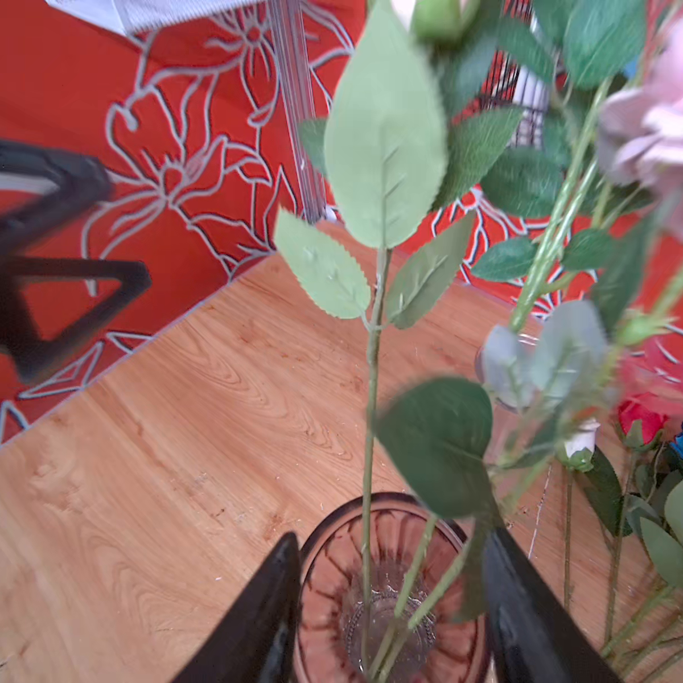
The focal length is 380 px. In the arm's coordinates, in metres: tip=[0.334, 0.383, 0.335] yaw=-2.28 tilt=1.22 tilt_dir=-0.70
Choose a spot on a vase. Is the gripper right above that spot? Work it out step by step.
Vase: at (443, 655)
Where the gripper would land: (401, 668)
Gap right in the image ≈ 0.022 m
Gap up in the image ≈ -0.009 m, after correcting for the viewing angle (in raw pixels, the point is above the landing spot)
Image right, in the arm's axes = (cos(yaw), sin(yaw)) = (cos(-2.28), sin(-2.28)) = (-0.651, -0.759)
Image up, in the arm's axes = (-sin(yaw), cos(yaw)) = (0.759, -0.651)
Move = gap right · image right + gap up · image up = 0.022 · (-0.651, -0.759) + (-0.009) · (0.759, -0.651) = (-0.021, -0.011) m
Goal = tip + move = (0.334, 0.383) + (-0.021, -0.011) = (0.313, 0.372) m
Distance to move = √((-0.021)² + (-0.011)²) = 0.024 m
Lined up (within 0.02 m)? 0.024 ≥ 0.02, so no
